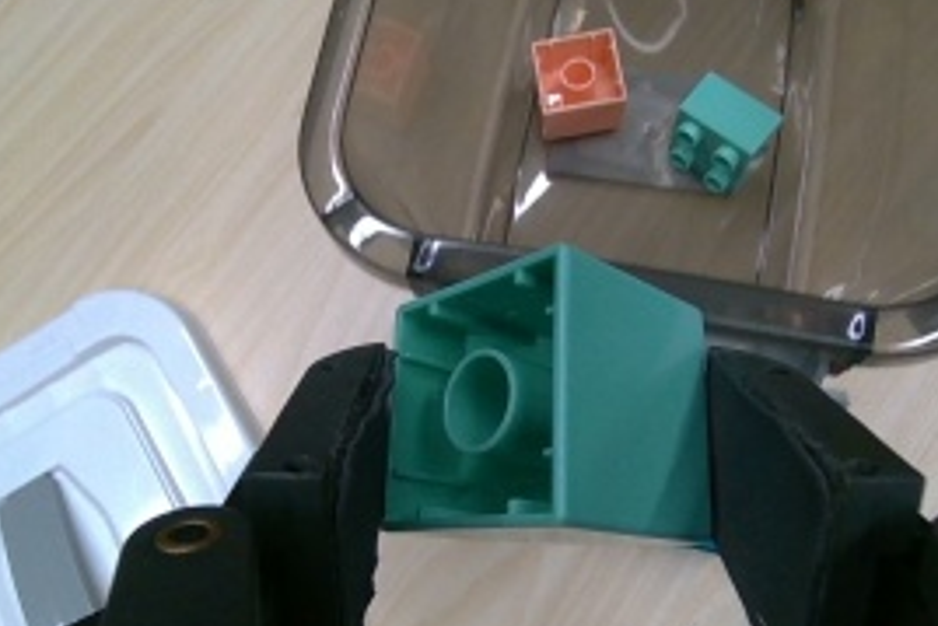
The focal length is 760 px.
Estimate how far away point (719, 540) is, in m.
0.099
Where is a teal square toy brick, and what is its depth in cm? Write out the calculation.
Position in the image: (726, 124)
Edge pixels: (692, 174), (746, 92)
Apparent size = sqrt((746 - 692)**2 + (174 - 92)**2) = 98 px
Real size ~ 3.5 cm
Depth = focal length * real size / apparent size = 760 * 3.5 / 98 = 27.1 cm
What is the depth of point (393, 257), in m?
0.168
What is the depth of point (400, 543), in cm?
28.0
